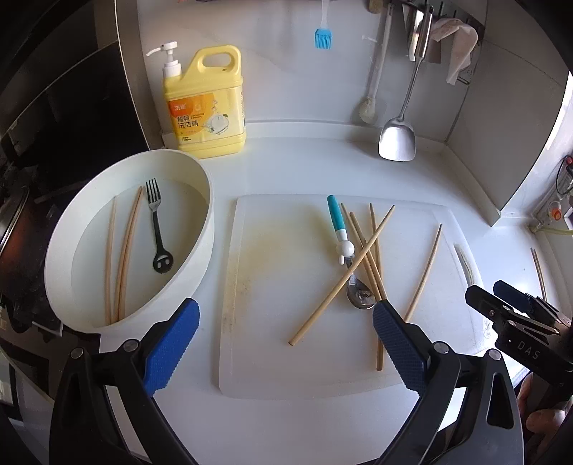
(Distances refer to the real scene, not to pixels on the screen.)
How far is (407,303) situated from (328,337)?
0.111m

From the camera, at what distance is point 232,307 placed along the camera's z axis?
0.757 ft

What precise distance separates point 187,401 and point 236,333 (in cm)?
10.2

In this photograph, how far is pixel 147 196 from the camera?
0.306m

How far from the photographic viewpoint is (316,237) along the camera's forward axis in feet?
0.945

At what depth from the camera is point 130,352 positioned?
0.187 feet

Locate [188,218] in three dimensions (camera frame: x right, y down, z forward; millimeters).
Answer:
(-136, -29, 283)

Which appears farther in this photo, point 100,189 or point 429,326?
point 100,189

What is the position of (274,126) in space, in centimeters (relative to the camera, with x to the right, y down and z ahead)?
(-2.6, -24.4, 43.3)

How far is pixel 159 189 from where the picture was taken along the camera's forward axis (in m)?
0.315

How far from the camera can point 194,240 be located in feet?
0.865

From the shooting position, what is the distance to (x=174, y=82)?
25.7cm

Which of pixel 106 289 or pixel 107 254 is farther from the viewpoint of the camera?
pixel 107 254

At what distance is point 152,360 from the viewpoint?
0.058 meters

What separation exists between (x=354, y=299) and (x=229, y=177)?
28.5 cm

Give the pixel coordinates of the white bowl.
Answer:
(200, 228)

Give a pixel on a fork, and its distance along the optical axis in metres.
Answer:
(157, 222), 0.272 metres

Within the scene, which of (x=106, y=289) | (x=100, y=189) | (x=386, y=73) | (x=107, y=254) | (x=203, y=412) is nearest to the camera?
(x=203, y=412)

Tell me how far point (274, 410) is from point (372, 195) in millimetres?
348
